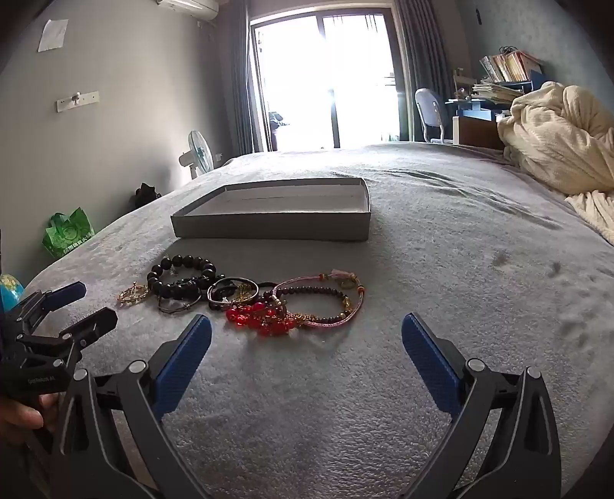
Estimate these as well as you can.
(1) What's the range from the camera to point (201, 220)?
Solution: 12.1 inches
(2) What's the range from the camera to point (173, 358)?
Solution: 2.9 inches
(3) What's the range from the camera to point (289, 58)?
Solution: 87.6 inches
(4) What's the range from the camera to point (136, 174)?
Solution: 53.1 inches
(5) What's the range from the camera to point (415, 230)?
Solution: 11.1 inches
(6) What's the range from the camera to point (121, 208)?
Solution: 49.9 inches
